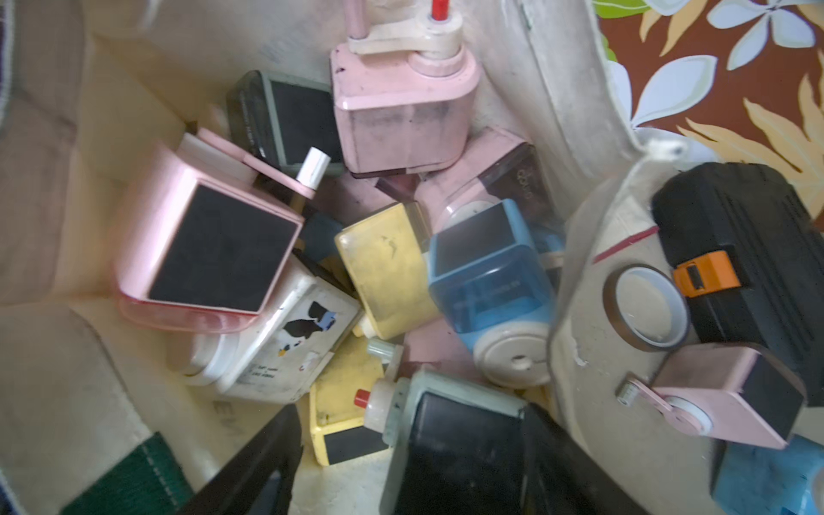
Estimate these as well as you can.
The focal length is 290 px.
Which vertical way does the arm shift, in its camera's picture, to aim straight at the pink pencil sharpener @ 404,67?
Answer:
Should be up.
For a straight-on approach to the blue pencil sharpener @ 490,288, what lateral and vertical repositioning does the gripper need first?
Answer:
Just 38 mm right and 11 mm up.
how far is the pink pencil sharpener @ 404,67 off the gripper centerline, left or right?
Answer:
Estimate: 5 mm left.
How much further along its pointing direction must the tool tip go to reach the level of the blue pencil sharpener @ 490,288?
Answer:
58 mm along the approach axis.
